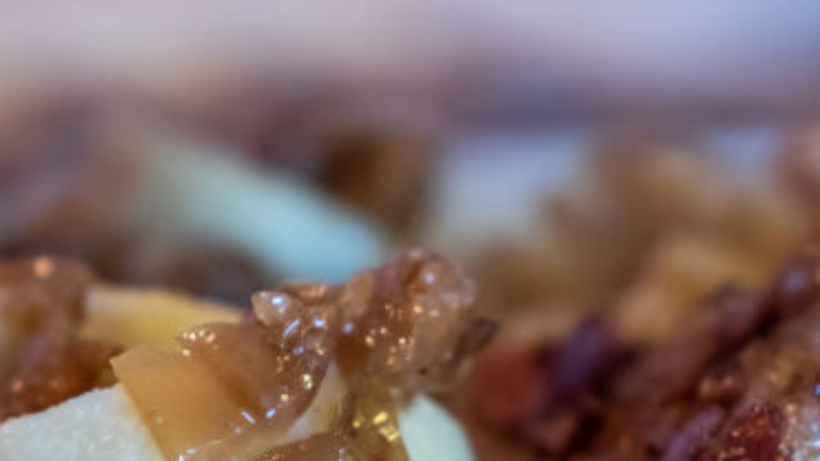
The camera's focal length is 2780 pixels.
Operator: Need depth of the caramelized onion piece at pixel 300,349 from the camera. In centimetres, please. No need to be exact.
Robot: 27cm
